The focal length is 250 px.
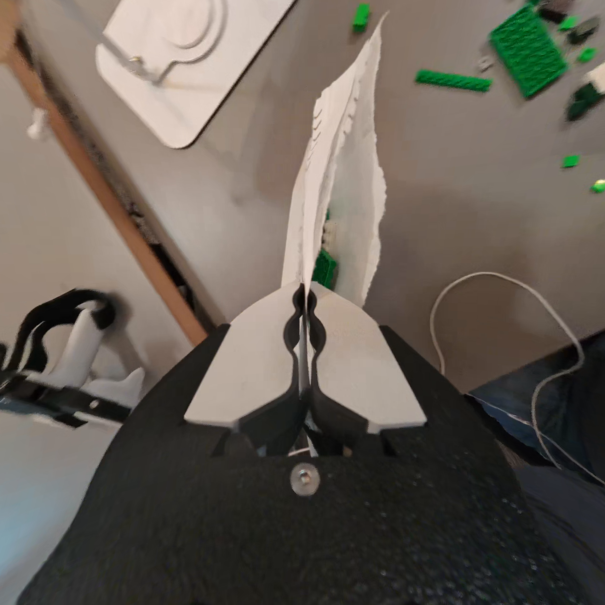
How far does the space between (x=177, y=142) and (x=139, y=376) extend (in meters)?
0.28

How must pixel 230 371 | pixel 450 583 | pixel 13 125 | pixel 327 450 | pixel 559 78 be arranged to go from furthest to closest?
pixel 13 125, pixel 559 78, pixel 327 450, pixel 230 371, pixel 450 583

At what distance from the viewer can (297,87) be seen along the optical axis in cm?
26.6

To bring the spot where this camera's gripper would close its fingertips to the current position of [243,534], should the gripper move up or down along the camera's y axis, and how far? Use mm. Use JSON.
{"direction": "down", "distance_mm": 48}

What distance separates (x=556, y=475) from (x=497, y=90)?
1.347ft

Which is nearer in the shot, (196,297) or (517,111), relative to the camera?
(517,111)

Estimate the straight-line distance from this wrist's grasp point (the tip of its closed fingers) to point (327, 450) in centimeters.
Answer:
13.2

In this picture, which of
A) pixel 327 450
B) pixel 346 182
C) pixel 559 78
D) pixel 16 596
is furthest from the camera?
pixel 16 596

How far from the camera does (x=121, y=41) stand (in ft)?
0.97

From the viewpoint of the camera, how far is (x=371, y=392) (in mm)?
71

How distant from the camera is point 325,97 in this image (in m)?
0.11

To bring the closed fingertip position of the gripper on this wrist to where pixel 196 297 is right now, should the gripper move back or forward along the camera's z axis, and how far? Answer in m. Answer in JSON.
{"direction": "forward", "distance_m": 0.183}

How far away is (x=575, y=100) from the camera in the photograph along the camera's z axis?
217mm

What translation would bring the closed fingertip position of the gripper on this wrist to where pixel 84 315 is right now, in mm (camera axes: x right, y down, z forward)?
(-237, 24, 131)

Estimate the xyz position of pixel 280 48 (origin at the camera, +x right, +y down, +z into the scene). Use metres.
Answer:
(-0.022, -0.264, 0.264)

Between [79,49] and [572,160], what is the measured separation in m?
0.55

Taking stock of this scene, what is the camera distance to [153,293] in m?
0.28

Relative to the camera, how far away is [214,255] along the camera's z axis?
0.31 meters

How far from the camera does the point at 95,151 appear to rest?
32.9cm

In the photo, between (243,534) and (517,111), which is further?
(517,111)

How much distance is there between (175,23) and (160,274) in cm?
27.1

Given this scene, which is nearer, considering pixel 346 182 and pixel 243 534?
pixel 243 534

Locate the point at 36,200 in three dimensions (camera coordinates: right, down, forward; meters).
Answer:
(-0.316, -0.122, 0.302)

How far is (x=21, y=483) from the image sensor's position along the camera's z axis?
37.9cm

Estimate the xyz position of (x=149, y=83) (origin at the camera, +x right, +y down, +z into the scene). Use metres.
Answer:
(-0.179, -0.255, 0.297)

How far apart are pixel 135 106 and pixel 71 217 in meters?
0.15

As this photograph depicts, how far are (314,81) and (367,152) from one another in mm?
222
